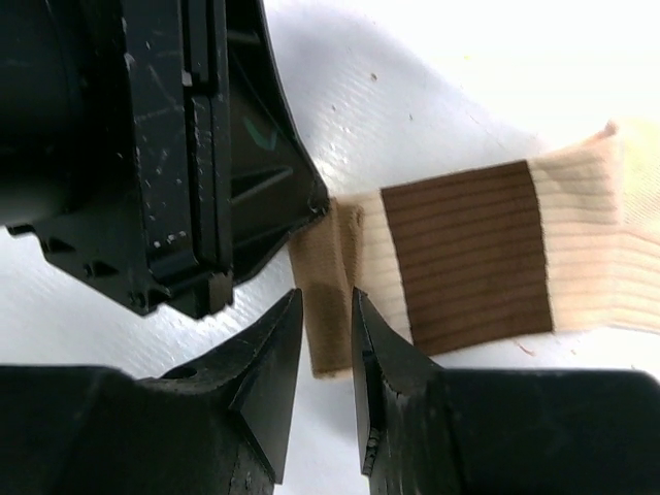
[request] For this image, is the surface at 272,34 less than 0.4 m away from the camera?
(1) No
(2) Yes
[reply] (2)
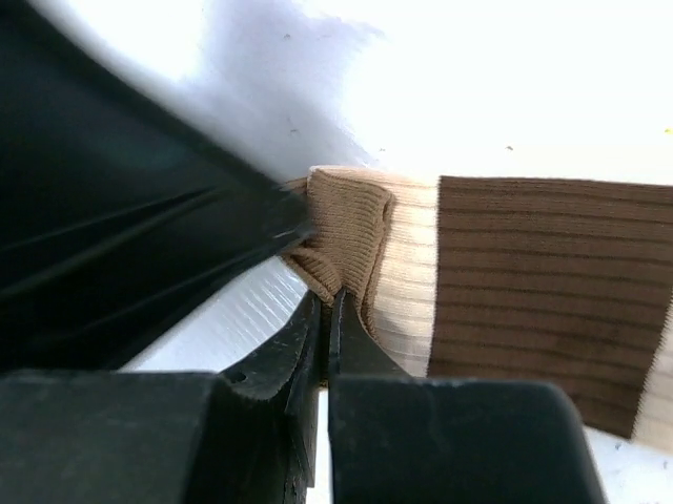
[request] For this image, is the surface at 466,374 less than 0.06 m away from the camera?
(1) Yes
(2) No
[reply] (2)
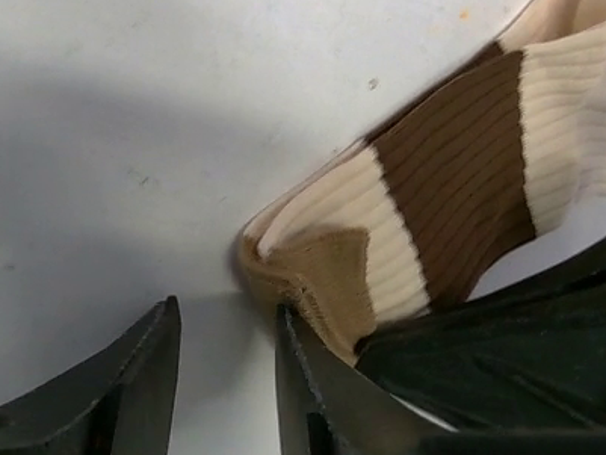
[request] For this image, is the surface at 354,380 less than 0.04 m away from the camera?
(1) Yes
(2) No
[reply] (2)
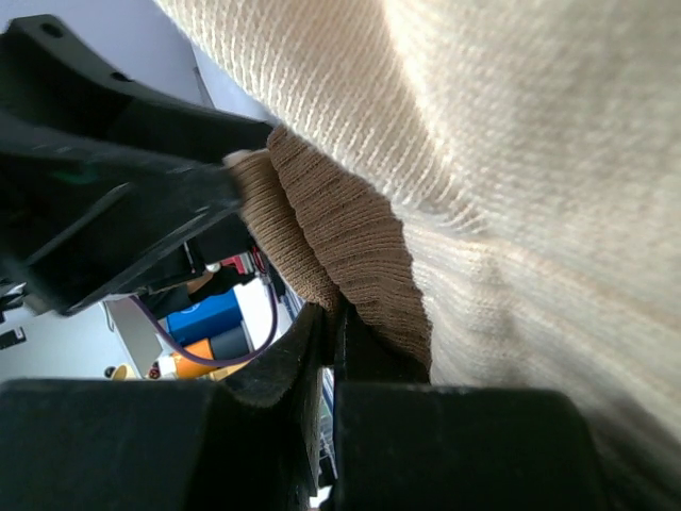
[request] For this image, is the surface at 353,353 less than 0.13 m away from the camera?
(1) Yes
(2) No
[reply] (1)
